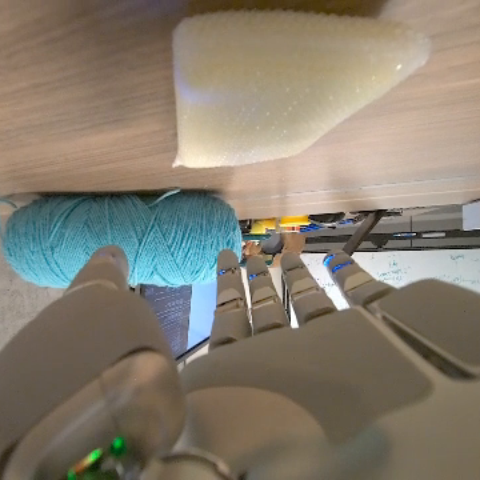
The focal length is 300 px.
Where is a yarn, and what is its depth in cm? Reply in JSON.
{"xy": [172, 231], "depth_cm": 32.1}
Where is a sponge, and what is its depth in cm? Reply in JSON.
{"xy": [279, 71], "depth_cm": 9.6}
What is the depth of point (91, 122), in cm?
15.8
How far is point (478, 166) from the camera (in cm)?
28.0
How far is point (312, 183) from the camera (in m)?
0.326
